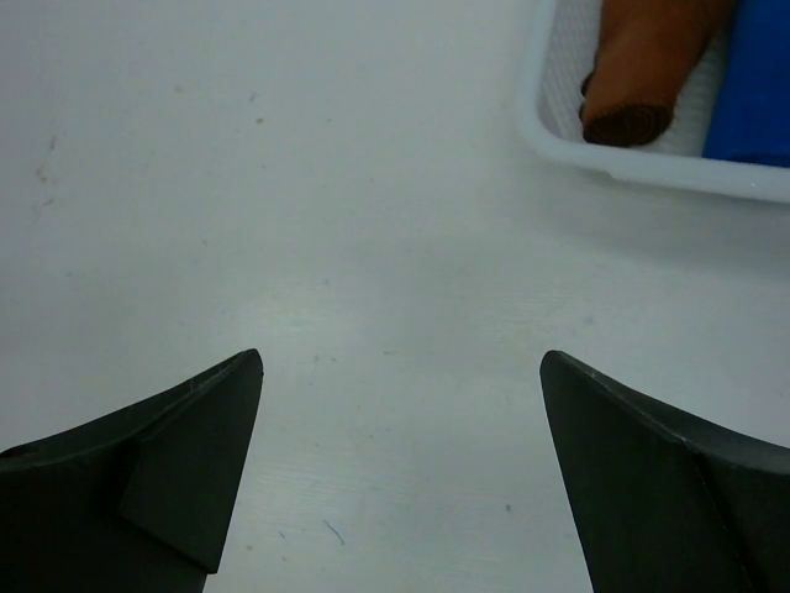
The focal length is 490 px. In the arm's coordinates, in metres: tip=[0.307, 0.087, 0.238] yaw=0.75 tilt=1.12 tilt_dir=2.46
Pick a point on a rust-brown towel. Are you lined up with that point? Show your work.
Rust-brown towel: at (642, 74)
Where the gripper would land if lowered vertically: (486, 392)
Error right in the image ≈ 0.113 m
Error up in the image ≈ 0.189 m
Image right, in the arm's axes = (cos(yaw), sin(yaw)) = (cos(0.75), sin(0.75)) = (0.732, 0.682)
Image up, in the arm's axes = (-sin(yaw), cos(yaw)) = (-0.682, 0.732)
Move = error right · image right + error up · image up = 0.113 · (0.732, 0.682) + 0.189 · (-0.682, 0.732) = (-0.046, 0.215) m
Goal = tip + move = (0.307, 0.087) + (-0.046, 0.215) = (0.261, 0.302) m
Length of the move = √((-0.046)² + 0.215²) = 0.220 m
Lined up (within 0.02 m)? 0.220 ≥ 0.02, so no
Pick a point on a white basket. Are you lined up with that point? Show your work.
White basket: at (543, 124)
Where the gripper would land if lowered vertically: (486, 392)
Error right in the image ≈ 0.051 m
Error up in the image ≈ 0.153 m
Image right, in the arm's axes = (cos(yaw), sin(yaw)) = (cos(0.75), sin(0.75)) = (0.732, 0.682)
Image up, in the arm's axes = (-sin(yaw), cos(yaw)) = (-0.682, 0.732)
Move = error right · image right + error up · image up = 0.051 · (0.732, 0.682) + 0.153 · (-0.682, 0.732) = (-0.067, 0.147) m
Goal = tip + move = (0.307, 0.087) + (-0.067, 0.147) = (0.240, 0.234) m
Length of the move = √((-0.067)² + 0.147²) = 0.162 m
Lined up (within 0.02 m)? 0.162 ≥ 0.02, so no
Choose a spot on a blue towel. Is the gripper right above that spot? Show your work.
Blue towel: at (753, 87)
Where the gripper would land if lowered vertically: (486, 392)
Error right in the image ≈ 0.176 m
Error up in the image ≈ 0.177 m
Image right, in the arm's axes = (cos(yaw), sin(yaw)) = (cos(0.75), sin(0.75)) = (0.732, 0.682)
Image up, in the arm's axes = (-sin(yaw), cos(yaw)) = (-0.682, 0.732)
Move = error right · image right + error up · image up = 0.176 · (0.732, 0.682) + 0.177 · (-0.682, 0.732) = (0.008, 0.250) m
Goal = tip + move = (0.307, 0.087) + (0.008, 0.250) = (0.315, 0.337) m
Length of the move = √(0.008² + 0.250²) = 0.250 m
Lined up (within 0.02 m)? 0.250 ≥ 0.02, so no
